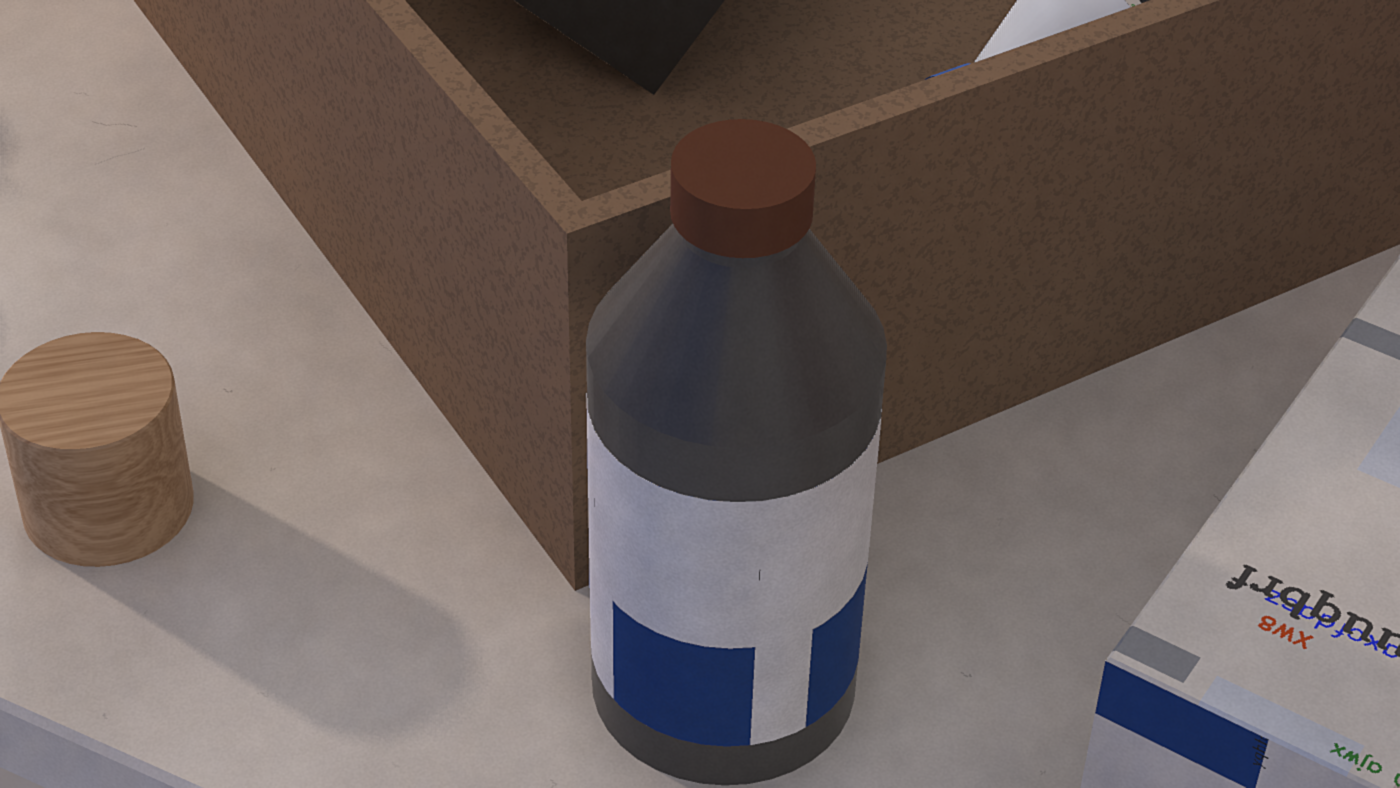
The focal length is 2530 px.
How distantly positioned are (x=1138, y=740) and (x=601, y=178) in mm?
292

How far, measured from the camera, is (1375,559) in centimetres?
56.5

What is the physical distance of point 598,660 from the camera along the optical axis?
0.61 m

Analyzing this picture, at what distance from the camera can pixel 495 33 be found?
2.720 ft

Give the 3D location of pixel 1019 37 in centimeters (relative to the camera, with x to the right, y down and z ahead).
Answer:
(9.5, -10.6, 74.8)

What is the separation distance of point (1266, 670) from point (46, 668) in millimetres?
299

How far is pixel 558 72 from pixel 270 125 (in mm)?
106

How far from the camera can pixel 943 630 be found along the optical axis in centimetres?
64.7

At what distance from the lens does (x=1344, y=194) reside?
73.0cm

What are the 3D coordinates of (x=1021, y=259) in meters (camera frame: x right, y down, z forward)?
(0.085, -0.036, 0.668)

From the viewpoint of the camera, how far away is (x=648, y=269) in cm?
53.9

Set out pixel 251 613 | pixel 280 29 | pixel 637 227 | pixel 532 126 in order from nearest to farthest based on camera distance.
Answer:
1. pixel 637 227
2. pixel 251 613
3. pixel 280 29
4. pixel 532 126

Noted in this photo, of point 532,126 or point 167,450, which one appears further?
point 532,126

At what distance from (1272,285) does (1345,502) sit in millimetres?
172

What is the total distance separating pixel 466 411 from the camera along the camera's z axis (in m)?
0.68

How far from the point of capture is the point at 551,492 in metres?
0.64

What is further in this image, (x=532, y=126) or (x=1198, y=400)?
(x=532, y=126)

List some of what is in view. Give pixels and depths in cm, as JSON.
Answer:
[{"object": "cylinder", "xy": [96, 448], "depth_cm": 62.9}]
